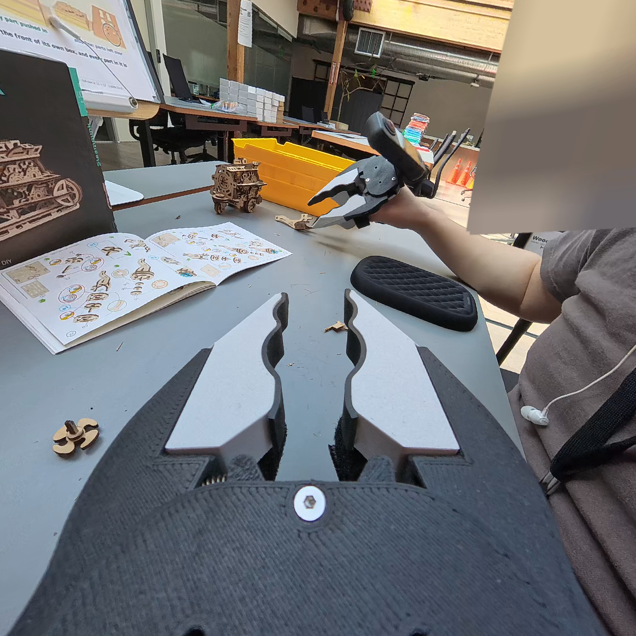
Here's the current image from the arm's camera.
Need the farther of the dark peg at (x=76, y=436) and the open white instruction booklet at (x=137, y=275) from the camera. For the dark peg at (x=76, y=436) versus the open white instruction booklet at (x=137, y=275), the deeper object is the open white instruction booklet.
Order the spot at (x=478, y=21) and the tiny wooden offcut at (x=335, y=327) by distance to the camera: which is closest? Of the spot at (x=478, y=21) and the tiny wooden offcut at (x=335, y=327), the lower depth value goes to the tiny wooden offcut at (x=335, y=327).
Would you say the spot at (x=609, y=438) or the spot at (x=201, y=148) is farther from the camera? Measured from the camera, the farther of the spot at (x=609, y=438) and the spot at (x=201, y=148) is the spot at (x=201, y=148).
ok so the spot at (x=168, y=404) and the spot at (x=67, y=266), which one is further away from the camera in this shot In this photo, of the spot at (x=168, y=404) and the spot at (x=67, y=266), the more distant one is the spot at (x=67, y=266).
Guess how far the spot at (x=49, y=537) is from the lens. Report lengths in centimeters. The spot at (x=49, y=537) has a depth from the camera of 12.9 cm.
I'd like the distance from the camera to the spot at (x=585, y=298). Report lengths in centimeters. The distance between the lens and the spot at (x=585, y=298) is 26.9 cm.
